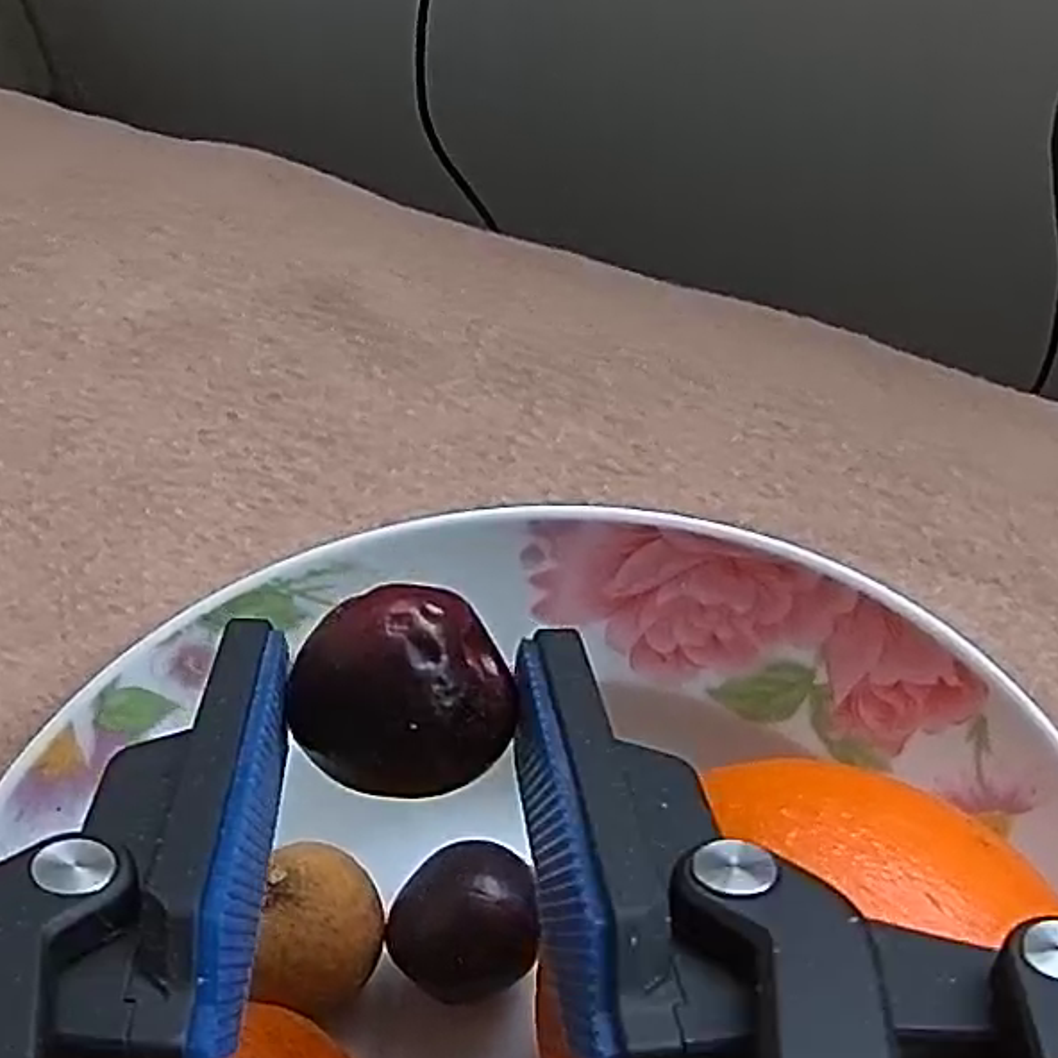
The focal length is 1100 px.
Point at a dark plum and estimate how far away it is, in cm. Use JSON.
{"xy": [399, 688], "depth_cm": 10.9}
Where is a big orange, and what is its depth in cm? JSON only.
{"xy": [890, 837], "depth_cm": 10.3}
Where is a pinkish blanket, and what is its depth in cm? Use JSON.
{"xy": [206, 397], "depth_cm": 24.4}
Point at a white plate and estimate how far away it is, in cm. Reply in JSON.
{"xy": [760, 567], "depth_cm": 16.3}
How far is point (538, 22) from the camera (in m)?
0.37
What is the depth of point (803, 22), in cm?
31.7
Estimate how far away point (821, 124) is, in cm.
33.7
